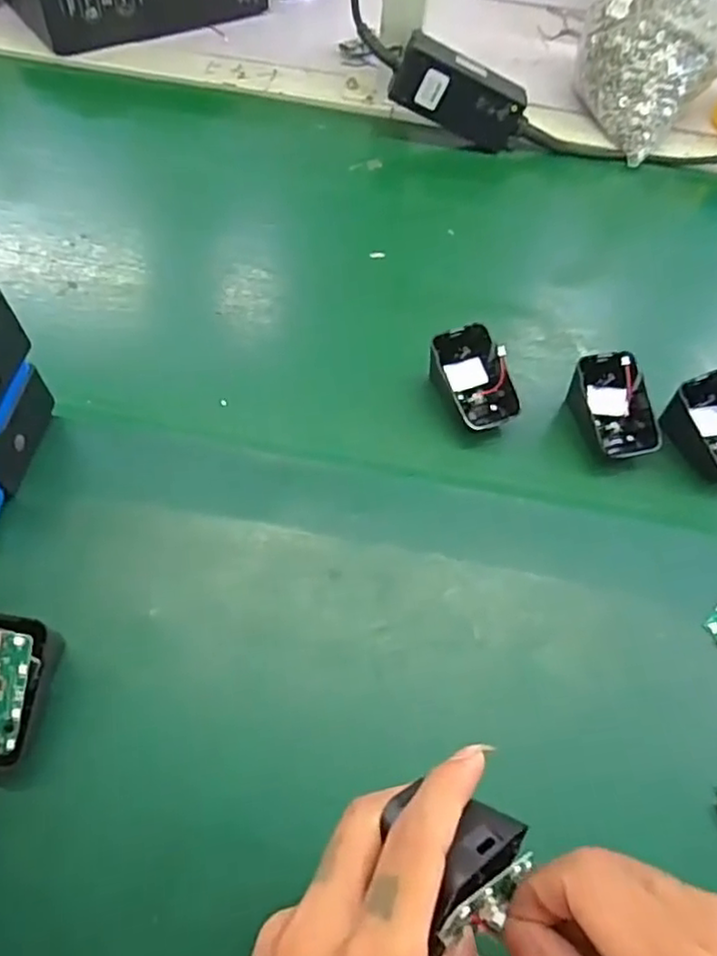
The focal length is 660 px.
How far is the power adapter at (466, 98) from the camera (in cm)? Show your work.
Edges: (399, 62), (518, 126)
True size ~ 11.8 cm
Apparent size = sqrt((518 - 399)**2 + (126 - 62)**2) = 135 px
Depth = focal length * true size / apparent size = 660 * 11.8 / 135 = 57.7 cm
